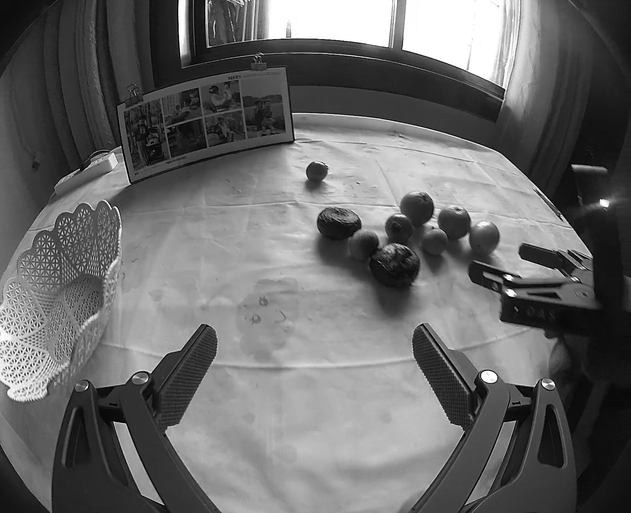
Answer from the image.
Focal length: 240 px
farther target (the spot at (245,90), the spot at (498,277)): the spot at (245,90)
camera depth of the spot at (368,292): 18.8 cm
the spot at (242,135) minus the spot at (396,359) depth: 19.9 cm
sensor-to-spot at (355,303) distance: 18.1 cm
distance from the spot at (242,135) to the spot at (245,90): 8.0 cm
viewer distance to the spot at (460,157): 41.2 cm
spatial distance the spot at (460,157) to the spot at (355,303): 43.9 cm
